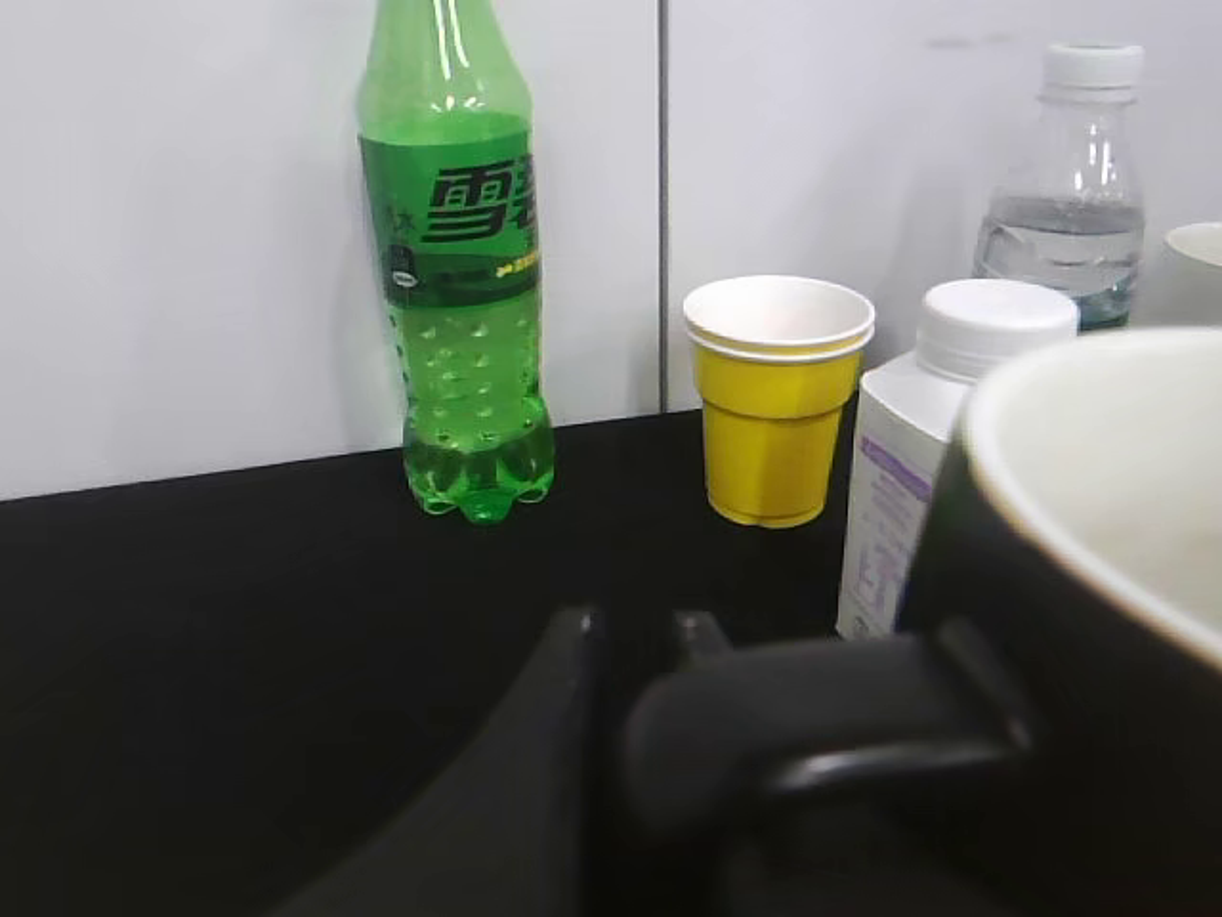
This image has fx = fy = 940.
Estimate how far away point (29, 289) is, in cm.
36.1
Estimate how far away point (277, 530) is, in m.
0.370
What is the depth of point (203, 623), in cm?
32.1
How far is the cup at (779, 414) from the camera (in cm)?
37.8
